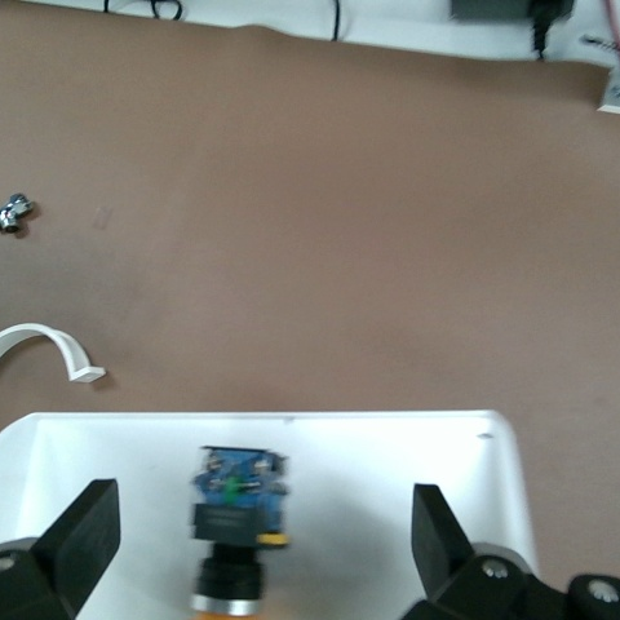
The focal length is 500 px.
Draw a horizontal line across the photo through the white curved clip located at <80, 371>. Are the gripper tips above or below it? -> below
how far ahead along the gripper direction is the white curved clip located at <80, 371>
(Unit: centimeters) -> 35.3
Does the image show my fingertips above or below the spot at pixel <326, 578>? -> above
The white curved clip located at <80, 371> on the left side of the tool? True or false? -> true
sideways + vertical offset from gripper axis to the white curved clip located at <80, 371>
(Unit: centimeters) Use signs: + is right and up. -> -21.7, -4.3
